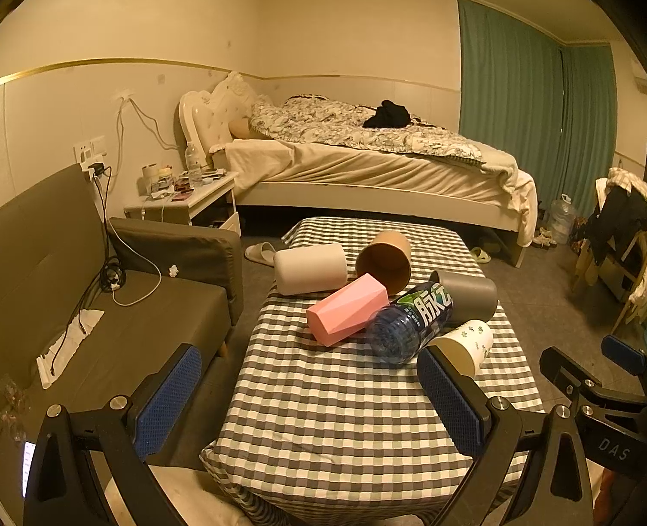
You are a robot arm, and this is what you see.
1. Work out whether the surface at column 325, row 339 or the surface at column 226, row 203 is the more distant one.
surface at column 226, row 203
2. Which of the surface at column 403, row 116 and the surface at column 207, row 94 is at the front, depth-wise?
surface at column 207, row 94
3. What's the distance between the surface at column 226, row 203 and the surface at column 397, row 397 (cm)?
132.5
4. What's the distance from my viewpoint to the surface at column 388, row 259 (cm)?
42.5
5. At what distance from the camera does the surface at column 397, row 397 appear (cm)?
25.9
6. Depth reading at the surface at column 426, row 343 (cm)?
28.5
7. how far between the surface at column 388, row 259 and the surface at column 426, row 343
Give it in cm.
17.3
